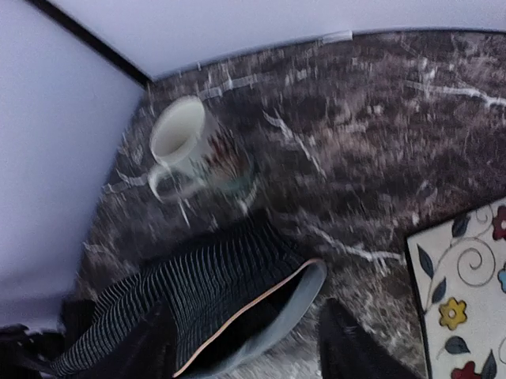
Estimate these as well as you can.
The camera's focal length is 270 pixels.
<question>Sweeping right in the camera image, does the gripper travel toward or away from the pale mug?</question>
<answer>away from</answer>
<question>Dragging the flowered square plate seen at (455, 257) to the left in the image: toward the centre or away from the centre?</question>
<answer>toward the centre</answer>
